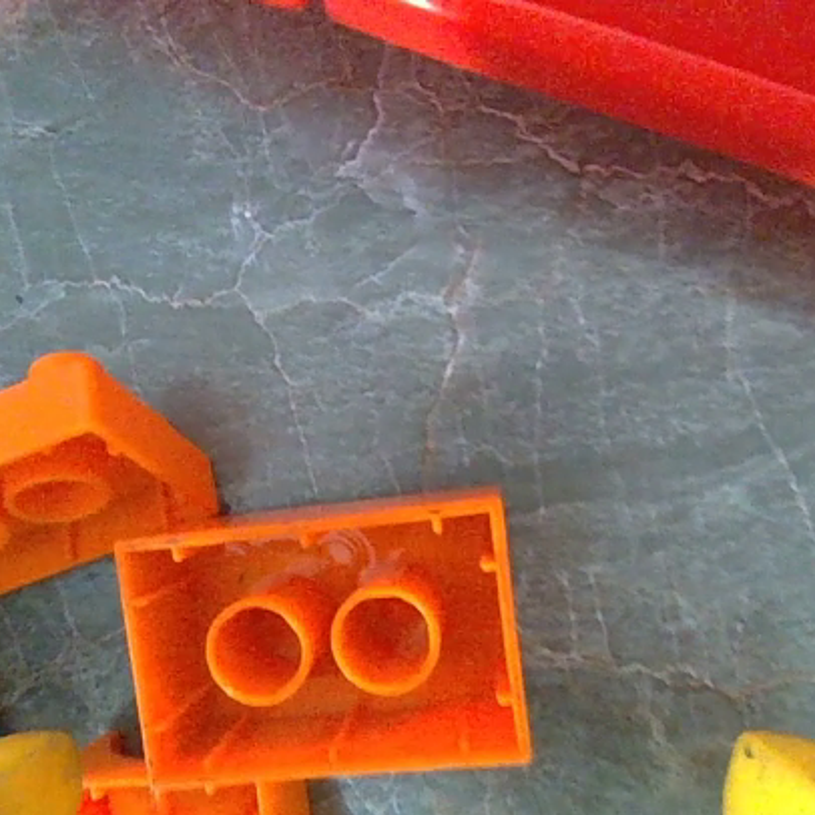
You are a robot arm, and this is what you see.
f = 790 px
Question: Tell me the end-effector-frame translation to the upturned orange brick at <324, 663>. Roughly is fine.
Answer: left by 1 centimeter, up by 1 centimeter and forward by 1 centimeter

